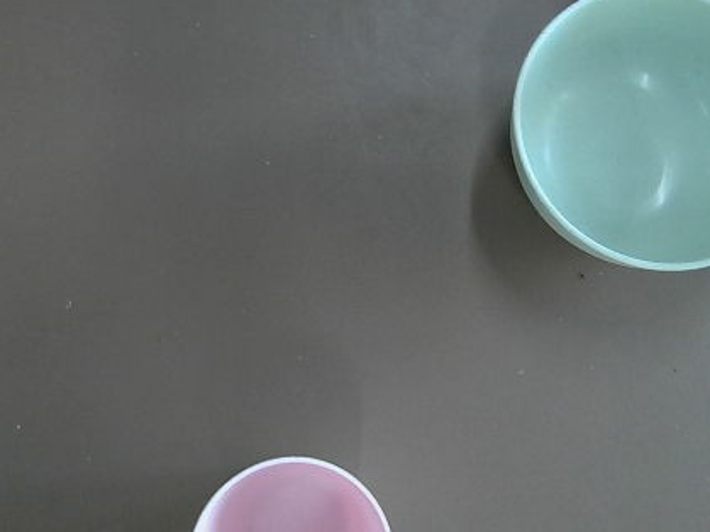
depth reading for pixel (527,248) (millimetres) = 399
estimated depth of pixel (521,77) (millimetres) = 351
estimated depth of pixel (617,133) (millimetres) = 401
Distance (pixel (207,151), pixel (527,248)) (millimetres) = 170
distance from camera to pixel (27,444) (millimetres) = 368
